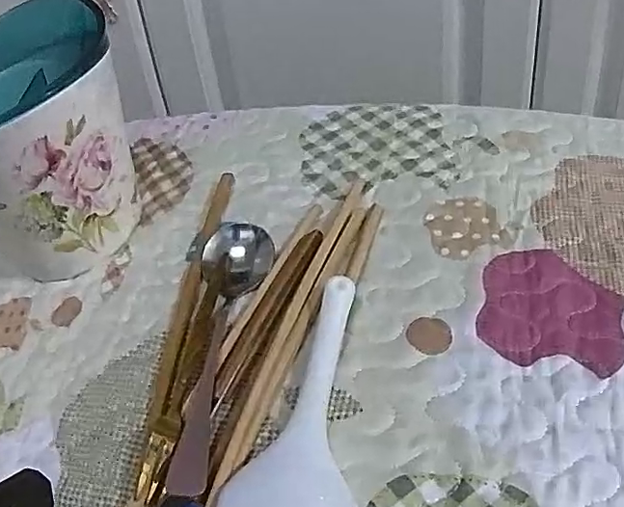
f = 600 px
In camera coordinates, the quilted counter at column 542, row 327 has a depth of 10.3 in.
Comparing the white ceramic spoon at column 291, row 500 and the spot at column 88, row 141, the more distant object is the spot at column 88, row 141.
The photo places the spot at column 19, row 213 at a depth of 12.1 in.
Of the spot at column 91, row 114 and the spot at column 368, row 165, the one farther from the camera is the spot at column 368, row 165.
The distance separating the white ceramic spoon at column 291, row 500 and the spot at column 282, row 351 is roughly 3.0 in.
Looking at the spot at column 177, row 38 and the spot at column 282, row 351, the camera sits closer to the spot at column 282, row 351.
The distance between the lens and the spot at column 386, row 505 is 8.4 in.
